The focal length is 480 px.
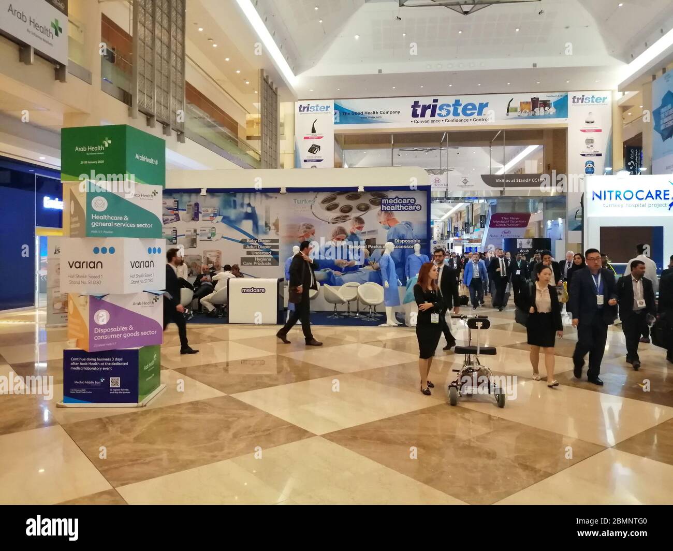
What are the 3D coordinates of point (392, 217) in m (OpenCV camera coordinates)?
(1.23, -1.27, 10.55)

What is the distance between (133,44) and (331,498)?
10027 millimetres

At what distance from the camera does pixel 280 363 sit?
6.09 meters

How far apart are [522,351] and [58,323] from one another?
337 inches

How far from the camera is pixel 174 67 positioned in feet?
37.0

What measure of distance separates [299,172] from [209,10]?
5.00 meters

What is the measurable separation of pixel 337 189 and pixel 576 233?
10.5 m

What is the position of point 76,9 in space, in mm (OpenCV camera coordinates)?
(-4907, -5024, 9031)

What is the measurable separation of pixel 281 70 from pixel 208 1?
15.3 ft

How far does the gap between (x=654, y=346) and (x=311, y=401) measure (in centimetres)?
607

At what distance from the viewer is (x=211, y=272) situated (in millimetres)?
11172

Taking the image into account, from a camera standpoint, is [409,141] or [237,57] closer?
[237,57]

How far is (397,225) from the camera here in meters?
10.5

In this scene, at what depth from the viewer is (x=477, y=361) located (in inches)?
193

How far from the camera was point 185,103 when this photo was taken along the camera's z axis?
12047 mm

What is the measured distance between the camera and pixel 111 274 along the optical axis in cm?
417

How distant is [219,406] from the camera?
429 cm

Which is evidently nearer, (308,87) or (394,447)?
(394,447)

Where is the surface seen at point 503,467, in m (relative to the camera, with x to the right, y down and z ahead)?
(1.07, 1.23, 3.06)

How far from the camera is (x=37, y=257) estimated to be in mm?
12875
